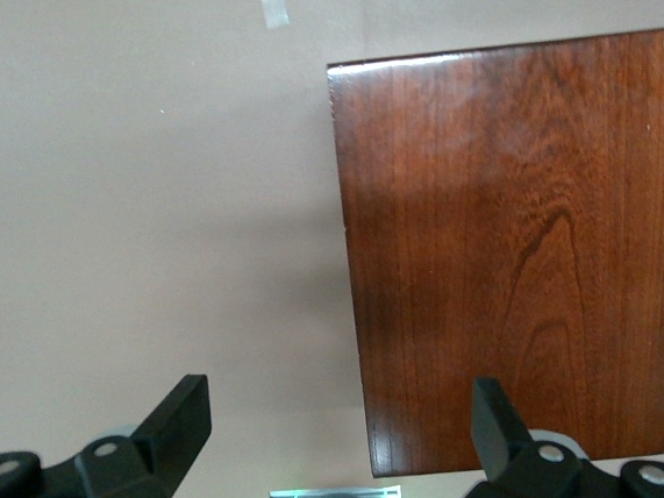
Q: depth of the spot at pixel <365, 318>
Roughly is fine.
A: 14 inches
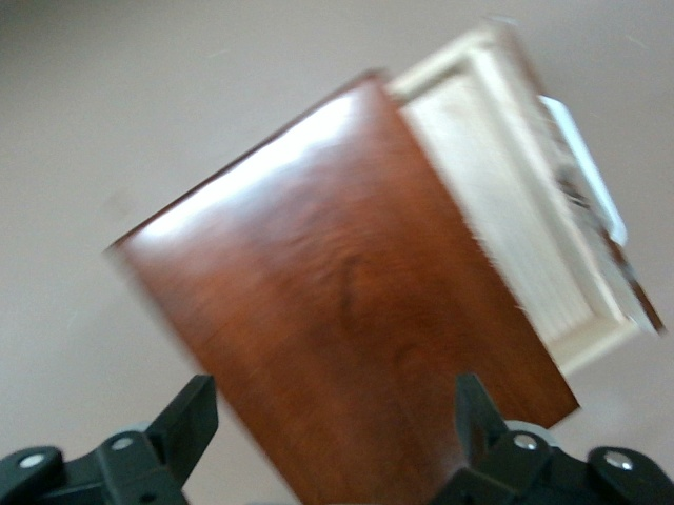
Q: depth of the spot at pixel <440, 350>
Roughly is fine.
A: 14 inches
